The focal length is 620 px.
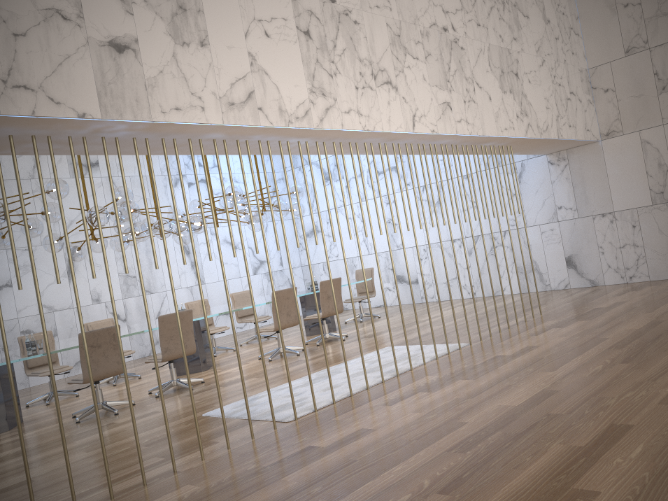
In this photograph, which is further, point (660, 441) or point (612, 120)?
point (612, 120)

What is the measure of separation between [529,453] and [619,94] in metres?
8.57

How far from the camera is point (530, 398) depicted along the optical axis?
4.71 m

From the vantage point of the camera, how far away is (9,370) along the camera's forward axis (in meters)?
3.79

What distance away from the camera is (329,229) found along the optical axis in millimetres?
15334

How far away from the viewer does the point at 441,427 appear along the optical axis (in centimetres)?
438

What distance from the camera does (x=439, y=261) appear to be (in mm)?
13205

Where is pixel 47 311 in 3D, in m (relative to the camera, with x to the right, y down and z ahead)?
(-5.28, 1.11, 11.49)

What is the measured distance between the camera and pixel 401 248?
13.9 meters

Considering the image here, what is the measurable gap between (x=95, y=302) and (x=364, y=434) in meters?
9.03

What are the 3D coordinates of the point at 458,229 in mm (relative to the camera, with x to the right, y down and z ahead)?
(2575, -441, 12791)

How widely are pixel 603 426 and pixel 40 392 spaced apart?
29.9 ft

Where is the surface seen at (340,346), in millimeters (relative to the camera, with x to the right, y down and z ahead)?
(95, 1434, 9312)

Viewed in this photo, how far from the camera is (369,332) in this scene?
10.3 m

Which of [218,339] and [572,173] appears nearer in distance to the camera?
[572,173]

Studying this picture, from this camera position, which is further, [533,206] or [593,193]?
[533,206]

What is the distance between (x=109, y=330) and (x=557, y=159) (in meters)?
8.18

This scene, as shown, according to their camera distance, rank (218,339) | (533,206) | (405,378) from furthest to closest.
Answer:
(218,339)
(533,206)
(405,378)

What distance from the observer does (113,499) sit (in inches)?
162

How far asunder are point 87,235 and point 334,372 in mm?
3647

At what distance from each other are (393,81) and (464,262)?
22.6ft

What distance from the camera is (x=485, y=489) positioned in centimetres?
320

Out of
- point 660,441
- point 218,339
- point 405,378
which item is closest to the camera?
point 660,441
